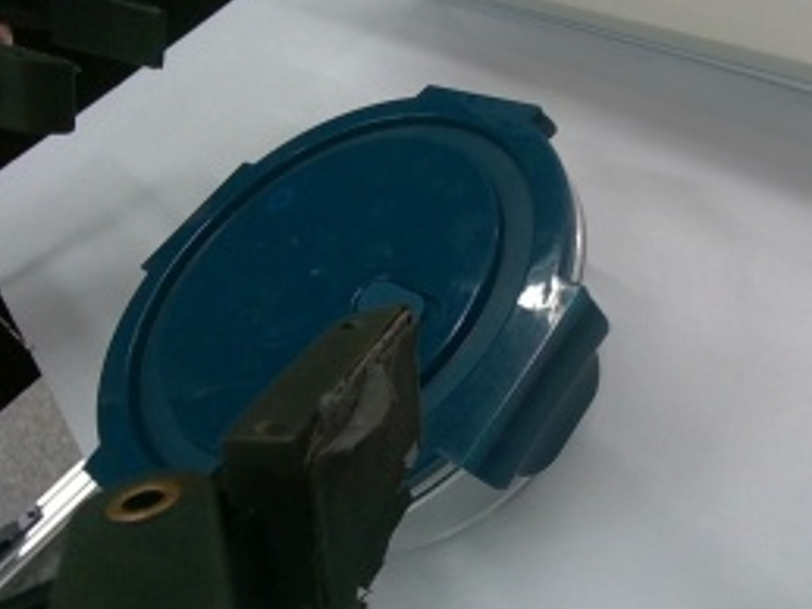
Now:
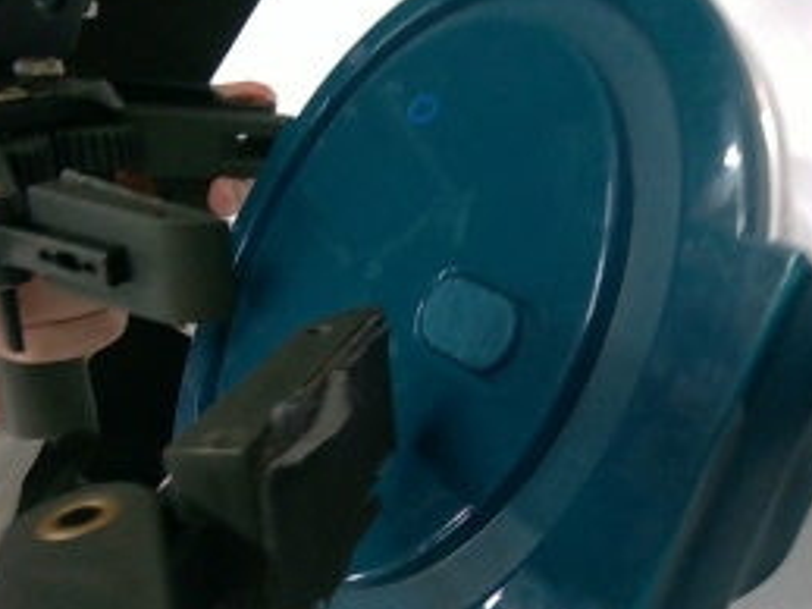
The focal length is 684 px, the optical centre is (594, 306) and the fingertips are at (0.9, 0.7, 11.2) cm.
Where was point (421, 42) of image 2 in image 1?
[356, 143]
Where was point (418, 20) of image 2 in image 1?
[360, 128]
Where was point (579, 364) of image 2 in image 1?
[462, 328]
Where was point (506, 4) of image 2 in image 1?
[426, 132]
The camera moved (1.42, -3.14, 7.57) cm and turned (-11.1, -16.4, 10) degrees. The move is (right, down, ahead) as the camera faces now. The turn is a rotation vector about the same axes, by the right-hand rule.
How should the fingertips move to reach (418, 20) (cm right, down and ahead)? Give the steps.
In image 1: (360, 128)
Lens distortion: small
With the camera's turn undone = (360, 128) rotated by (11.1, 16.4, -10) degrees = (517, 21)
Parallax in x = 517 − 418 = 99 px
Pixels from centre = 517 − 594 = -77 px
Depth = (focal length × move right − pixels from centre × move ahead) / parallax = (684 × 1.42 − (-77) × 7.57) / 99 = (971.28 − (-582.89)) / 99 = 1554.17 / 99 = 15.7 cm
Right of the camera = (x − centre x) × depth / focal length = (418 − 594) × 15.7 / 684 = -4.0 cm
Down from the camera = (y − centre y) × depth / focal length = (20 − 306) × 15.7 / 684 = -6.6 cm
From the fingertips = (right, down, depth) − fingertips = (-4.0, -6.6, 15.7) − (0.9, 0.7, 11.2) = (-4.9, -7.3, 4.5) cm
Would closing now pinch that exact spot? no
